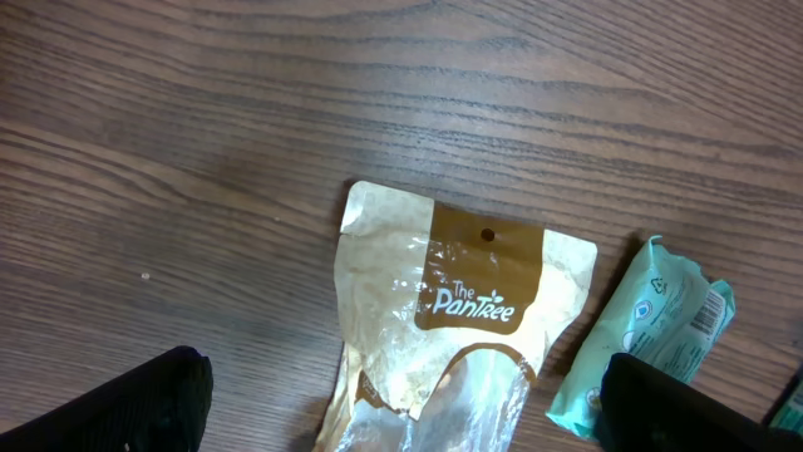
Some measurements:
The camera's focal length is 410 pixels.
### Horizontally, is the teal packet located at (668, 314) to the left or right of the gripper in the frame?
right

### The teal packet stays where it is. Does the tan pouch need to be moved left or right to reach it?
right

